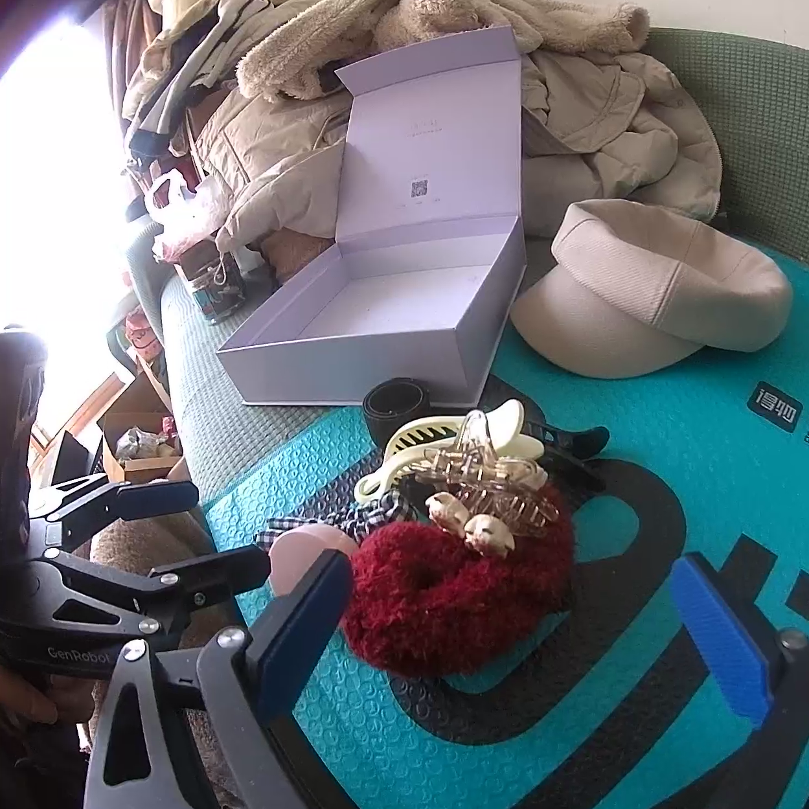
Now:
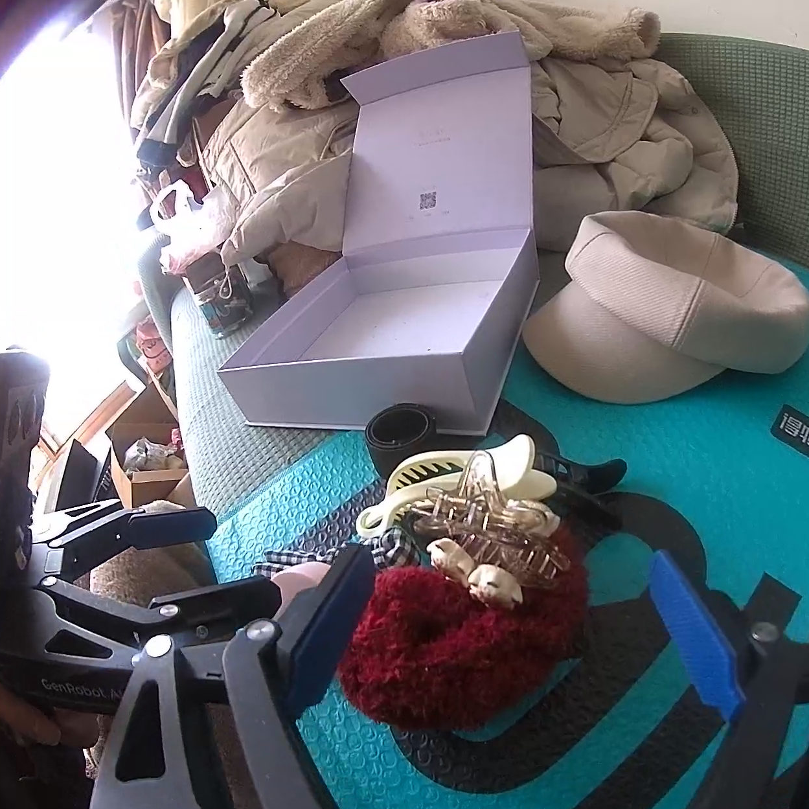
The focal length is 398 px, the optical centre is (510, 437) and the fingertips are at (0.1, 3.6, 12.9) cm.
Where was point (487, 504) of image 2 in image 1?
[482, 457]
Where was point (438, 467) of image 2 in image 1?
[434, 432]
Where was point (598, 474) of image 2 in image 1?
[583, 440]
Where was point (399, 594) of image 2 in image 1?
[400, 545]
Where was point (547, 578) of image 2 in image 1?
[537, 526]
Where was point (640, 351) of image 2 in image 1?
[622, 329]
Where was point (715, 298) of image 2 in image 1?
[693, 280]
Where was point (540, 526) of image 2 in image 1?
[530, 477]
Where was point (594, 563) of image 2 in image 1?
[580, 523]
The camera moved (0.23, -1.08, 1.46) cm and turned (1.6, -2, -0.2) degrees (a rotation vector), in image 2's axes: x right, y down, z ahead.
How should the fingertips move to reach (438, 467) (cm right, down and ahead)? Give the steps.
Same point in image 1: (434, 432)
Lens distortion: small
Corrected for the turn = (434, 432) rotated by (-1.6, 2, 0.2) degrees = (448, 443)
Disparity in y = 443 - 467 = -24 px
Pixels from centre = 443 - 437 = 6 px
Depth = (focal length * move down - pixels from centre * move ahead) / disparity = (398 * (-1.08) - 6 * 1.46) / (-24) = (-429.84 - 8.76) / (-24) = -438.6 / (-24) = 18.3 cm
Right of the camera = (x - centre x) * depth / focal length = (438 - 510) * 18.3 / 398 = -3.3 cm
Down from the camera = (y - centre y) * depth / focal length = (467 - 437) * 18.3 / 398 = 1.4 cm
From the fingertips = (right, down, depth) - fingertips = (-3.3, 1.4, 18.3) - (0.1, 3.6, 12.9) = (-3.4, -2.2, 5.4) cm
Between the fingers? no
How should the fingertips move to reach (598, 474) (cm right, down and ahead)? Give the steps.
Same point in image 1: (583, 440)
Lens distortion: small
Corrected for the turn = (583, 440) rotated by (-1.6, 2, 0.2) degrees = (597, 451)
Disparity in y = 451 - 474 = -23 px
Pixels from centre = 451 - 437 = 14 px
Depth = (focal length * move down - pixels from centre * move ahead) / disparity = (398 * (-1.08) - 14 * 1.46) / (-23) = (-429.84 - 20.44) / (-23) = -450.28 / (-23) = 19.6 cm
Right of the camera = (x - centre x) * depth / focal length = (598 - 510) * 19.6 / 398 = 4.3 cm
Down from the camera = (y - centre y) * depth / focal length = (474 - 437) * 19.6 / 398 = 1.8 cm
From the fingertips = (right, down, depth) - fingertips = (4.3, 1.8, 19.6) - (0.1, 3.6, 12.9) = (4.2, -1.8, 6.7) cm
Between the fingers? no
